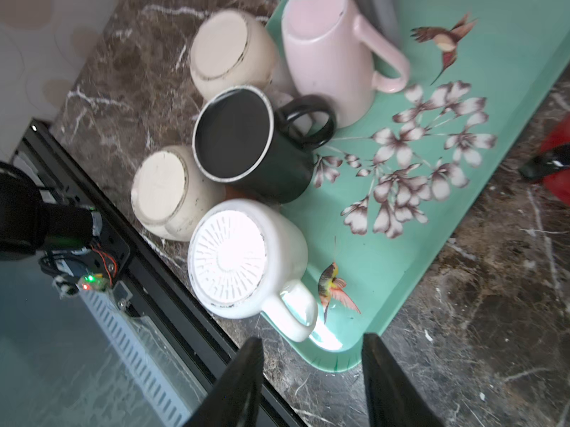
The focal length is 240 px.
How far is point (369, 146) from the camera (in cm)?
25.9
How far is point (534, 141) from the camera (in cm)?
21.8
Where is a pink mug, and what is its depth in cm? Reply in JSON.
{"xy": [330, 37], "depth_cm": 17.5}
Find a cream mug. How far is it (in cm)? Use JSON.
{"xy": [174, 194], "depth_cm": 21.1}
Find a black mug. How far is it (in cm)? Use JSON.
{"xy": [252, 152], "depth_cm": 19.0}
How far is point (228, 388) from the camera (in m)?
0.066
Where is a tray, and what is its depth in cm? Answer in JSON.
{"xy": [518, 48], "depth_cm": 22.9}
